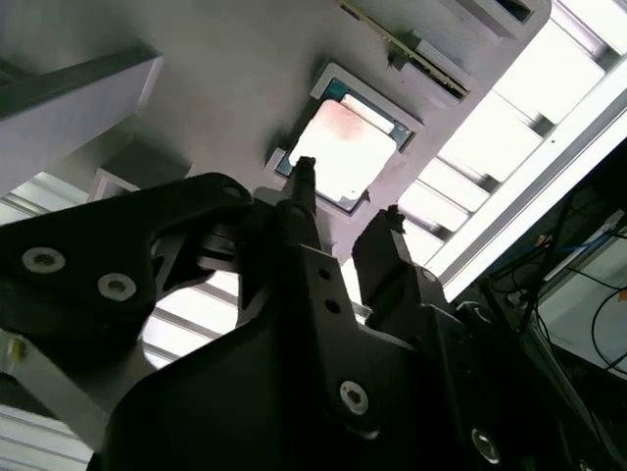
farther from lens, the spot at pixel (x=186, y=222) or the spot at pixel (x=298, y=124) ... the spot at pixel (x=298, y=124)
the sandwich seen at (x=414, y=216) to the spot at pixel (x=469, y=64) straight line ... not in frame
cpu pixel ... (x=344, y=148)
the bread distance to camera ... can't see any bread
